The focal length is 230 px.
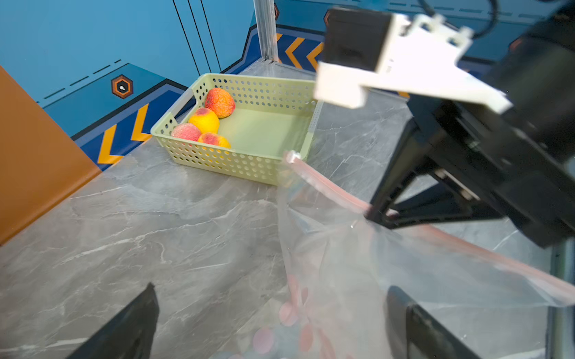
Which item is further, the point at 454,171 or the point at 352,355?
the point at 352,355

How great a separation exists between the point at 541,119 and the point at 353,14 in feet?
0.314

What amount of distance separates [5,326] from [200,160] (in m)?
0.347

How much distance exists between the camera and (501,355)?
0.891 ft

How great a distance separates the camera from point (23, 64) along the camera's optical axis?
1.110 ft

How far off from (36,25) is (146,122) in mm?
237

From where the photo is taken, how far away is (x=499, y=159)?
0.106 meters

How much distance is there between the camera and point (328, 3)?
1.899ft

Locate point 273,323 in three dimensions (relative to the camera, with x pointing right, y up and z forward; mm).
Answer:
(-19, -169, 298)

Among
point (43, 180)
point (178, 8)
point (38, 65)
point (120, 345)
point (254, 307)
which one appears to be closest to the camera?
point (120, 345)

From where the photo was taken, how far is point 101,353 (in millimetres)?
63

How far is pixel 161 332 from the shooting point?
0.298m

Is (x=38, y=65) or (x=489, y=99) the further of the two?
(x=38, y=65)

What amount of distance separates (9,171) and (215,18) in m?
0.531

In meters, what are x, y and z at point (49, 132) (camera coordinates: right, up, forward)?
(-0.443, 0.083, 0.399)

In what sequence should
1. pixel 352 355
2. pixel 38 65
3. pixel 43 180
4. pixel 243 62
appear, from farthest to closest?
pixel 243 62 > pixel 43 180 > pixel 38 65 > pixel 352 355

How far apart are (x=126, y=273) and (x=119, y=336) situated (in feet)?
1.149

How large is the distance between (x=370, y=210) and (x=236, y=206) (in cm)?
26.6

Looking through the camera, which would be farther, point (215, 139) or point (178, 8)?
point (178, 8)

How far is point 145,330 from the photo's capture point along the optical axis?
8.4 centimetres

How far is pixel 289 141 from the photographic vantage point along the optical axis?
1.584ft

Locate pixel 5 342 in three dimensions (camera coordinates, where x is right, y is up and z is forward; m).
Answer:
(-0.384, -0.207, 0.299)

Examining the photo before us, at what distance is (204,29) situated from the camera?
569mm
